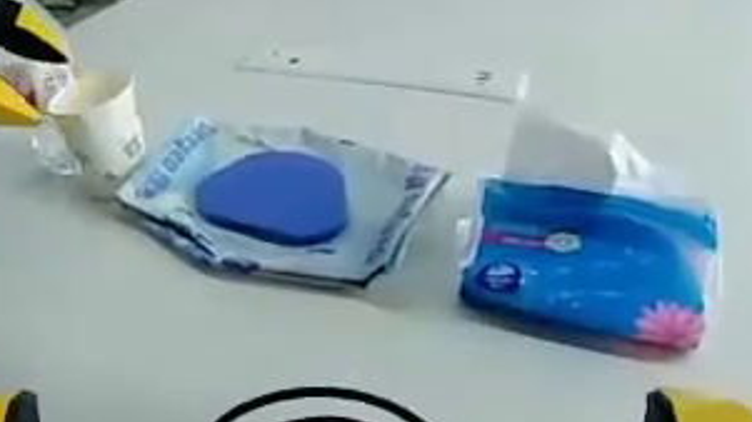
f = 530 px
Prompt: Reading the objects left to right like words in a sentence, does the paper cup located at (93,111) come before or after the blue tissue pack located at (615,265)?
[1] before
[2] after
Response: 1

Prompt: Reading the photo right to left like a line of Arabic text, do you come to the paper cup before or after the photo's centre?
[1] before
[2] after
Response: 2

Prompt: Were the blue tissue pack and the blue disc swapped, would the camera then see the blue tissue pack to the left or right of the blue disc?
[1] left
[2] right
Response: 1

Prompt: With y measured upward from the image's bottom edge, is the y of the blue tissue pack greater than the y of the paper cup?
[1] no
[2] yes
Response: 1

